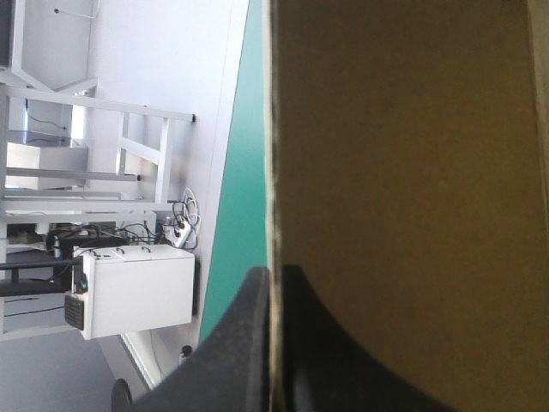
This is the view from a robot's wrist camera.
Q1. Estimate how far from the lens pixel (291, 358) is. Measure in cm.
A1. about 7 centimetres

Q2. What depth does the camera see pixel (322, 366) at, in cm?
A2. about 7 centimetres

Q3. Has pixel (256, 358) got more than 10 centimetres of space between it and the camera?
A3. no

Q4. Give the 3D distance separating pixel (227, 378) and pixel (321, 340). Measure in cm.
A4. about 2 centimetres

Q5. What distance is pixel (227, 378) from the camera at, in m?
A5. about 0.07 metres

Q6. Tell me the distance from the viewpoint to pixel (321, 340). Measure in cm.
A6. about 8 centimetres

